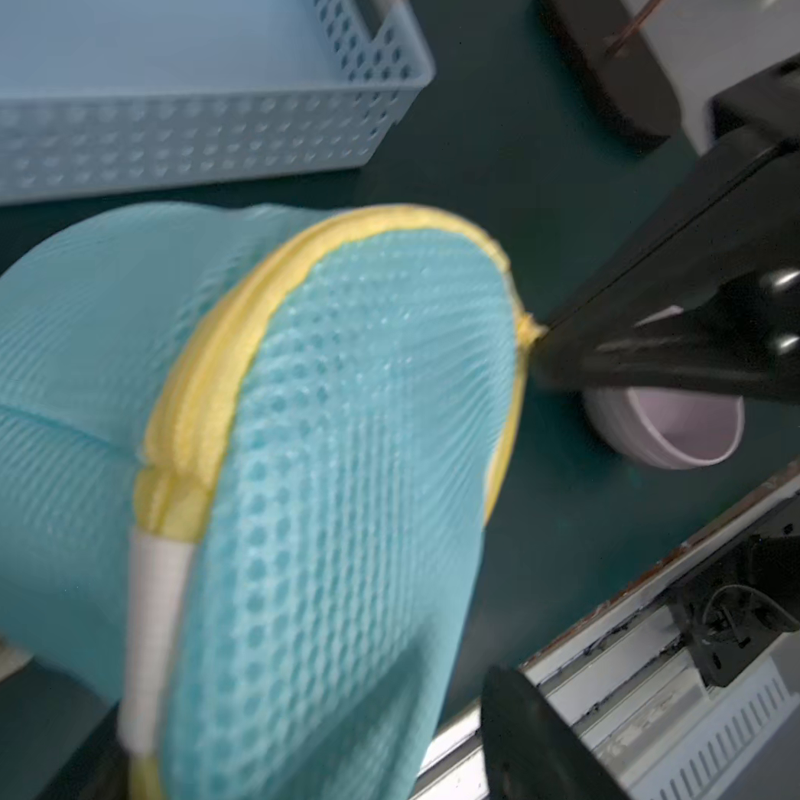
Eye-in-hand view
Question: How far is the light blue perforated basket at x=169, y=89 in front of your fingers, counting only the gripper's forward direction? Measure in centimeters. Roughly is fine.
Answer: Approximately 24 centimeters.

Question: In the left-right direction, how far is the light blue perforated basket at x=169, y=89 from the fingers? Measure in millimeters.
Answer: 82 millimeters left.

